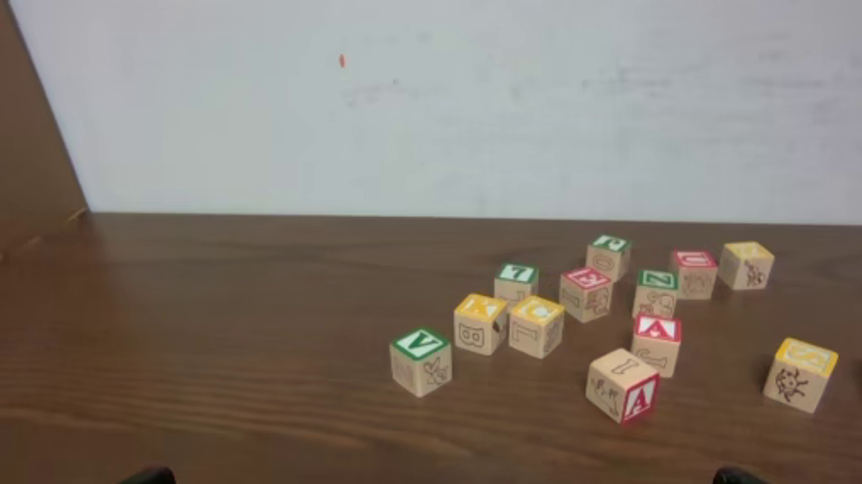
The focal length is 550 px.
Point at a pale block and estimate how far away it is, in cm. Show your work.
Position in the image: (537, 315)
Endpoints: (533, 355), (539, 298)
Size in pixels = √((539 − 533)² + (355 − 298)²) = 57 px
Real size ≈ 4.2 cm
Distance from the camera = focal length × real size ÷ size in pixels = 550 × 4.2 ÷ 57 = 40.5 cm
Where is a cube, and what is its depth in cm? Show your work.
Position in the image: (420, 352)
Endpoints: (394, 375), (450, 347)
Size in pixels = √((450 − 394)² + (375 − 347)²) = 63 px
Real size ≈ 4.2 cm
Distance from the camera = focal length × real size ÷ size in pixels = 550 × 4.2 ÷ 63 = 36.7 cm
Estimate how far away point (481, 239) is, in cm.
56.9
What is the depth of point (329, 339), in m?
0.42
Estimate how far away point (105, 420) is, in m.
0.36
